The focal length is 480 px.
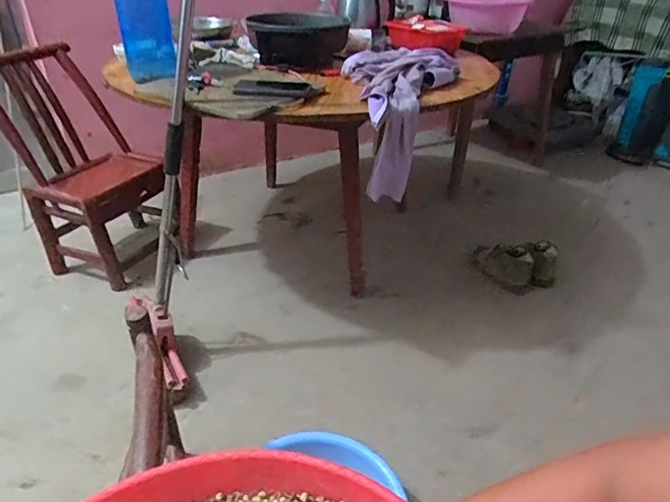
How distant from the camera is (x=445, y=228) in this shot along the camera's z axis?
5.164ft

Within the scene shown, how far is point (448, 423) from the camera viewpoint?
42.14 inches

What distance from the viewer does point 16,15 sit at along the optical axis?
1666 millimetres

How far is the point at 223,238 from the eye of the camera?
2055 millimetres

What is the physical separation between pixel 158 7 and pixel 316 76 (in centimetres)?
37.8

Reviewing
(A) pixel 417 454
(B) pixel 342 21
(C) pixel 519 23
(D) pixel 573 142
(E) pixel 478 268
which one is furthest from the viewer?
(D) pixel 573 142

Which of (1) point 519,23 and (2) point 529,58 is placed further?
(2) point 529,58

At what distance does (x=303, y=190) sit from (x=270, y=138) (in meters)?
0.261

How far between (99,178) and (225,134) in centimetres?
61.8

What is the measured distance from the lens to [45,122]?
57.38 inches

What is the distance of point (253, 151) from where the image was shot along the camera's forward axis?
2.150 m

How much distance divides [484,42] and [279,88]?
1025 millimetres

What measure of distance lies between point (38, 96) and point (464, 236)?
4.533ft

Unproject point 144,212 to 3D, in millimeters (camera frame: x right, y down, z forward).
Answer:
(-694, -139, 1793)

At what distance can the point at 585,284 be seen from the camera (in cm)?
159.9

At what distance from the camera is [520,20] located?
5.906 ft

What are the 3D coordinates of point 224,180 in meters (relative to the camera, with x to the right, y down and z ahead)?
(-0.462, -0.298, 2.054)

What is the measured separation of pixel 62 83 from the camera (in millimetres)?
1742

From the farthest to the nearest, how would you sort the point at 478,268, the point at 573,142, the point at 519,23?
the point at 573,142
the point at 519,23
the point at 478,268

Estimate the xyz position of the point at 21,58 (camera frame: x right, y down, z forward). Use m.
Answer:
(-0.881, -0.542, 1.392)

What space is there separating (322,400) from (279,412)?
0.311ft

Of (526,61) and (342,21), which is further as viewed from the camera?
(526,61)

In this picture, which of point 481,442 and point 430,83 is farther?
point 430,83
